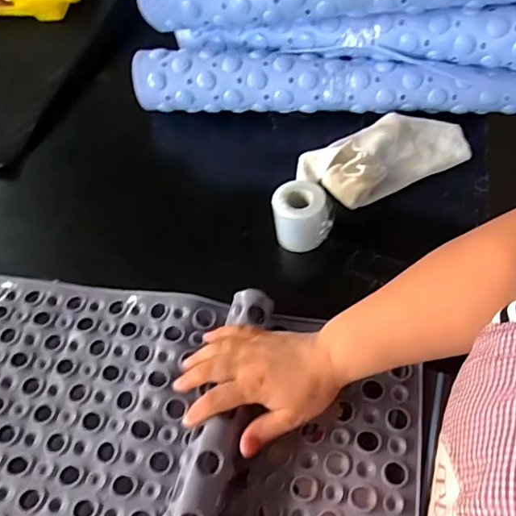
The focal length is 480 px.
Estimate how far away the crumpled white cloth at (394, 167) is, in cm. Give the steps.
Opposite edges: (320, 186), (456, 124)
True size: about 21.3 cm
Size in pixels = sqrt((456 - 320)^2 + (186 - 124)^2) = 149 px
Distance from the camera = focal length * true size / size in pixels = 480 * 21.3 / 149 = 68.6 cm
